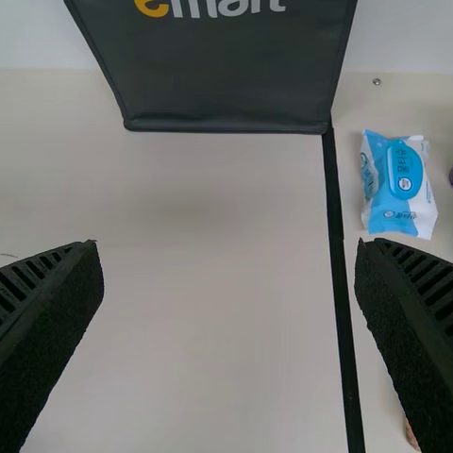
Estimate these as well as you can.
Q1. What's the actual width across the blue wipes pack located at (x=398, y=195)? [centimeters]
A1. Around 8.0 centimetres.

